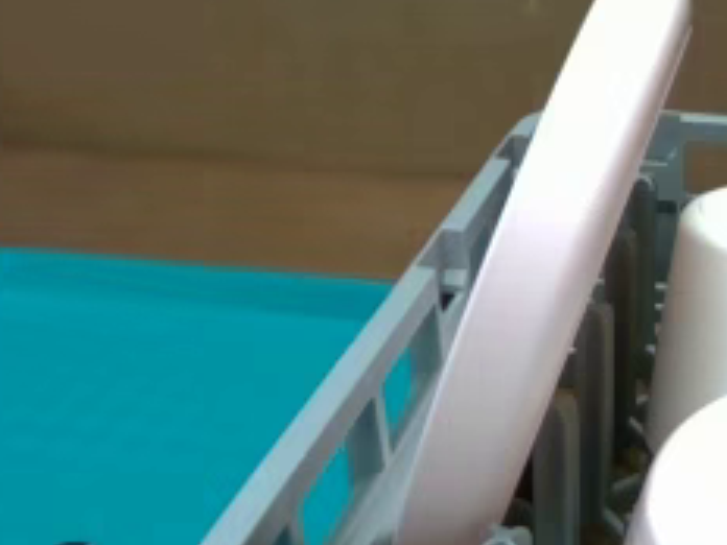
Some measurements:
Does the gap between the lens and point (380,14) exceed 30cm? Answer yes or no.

yes

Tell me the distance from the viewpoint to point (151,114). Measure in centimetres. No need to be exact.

73cm

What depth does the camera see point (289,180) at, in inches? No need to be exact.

27in

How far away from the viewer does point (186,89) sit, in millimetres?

708mm

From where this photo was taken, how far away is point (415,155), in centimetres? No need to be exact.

66cm

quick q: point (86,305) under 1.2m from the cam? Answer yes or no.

yes

